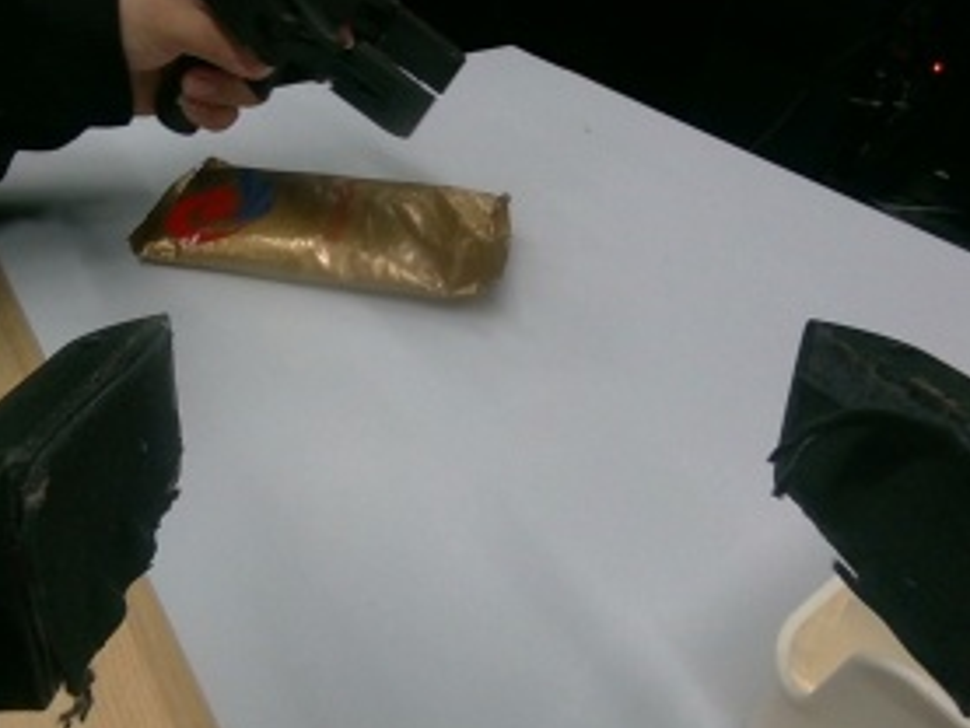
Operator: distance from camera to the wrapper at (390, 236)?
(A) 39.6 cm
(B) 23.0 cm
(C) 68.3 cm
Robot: A
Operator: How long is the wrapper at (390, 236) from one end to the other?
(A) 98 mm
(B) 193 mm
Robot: B
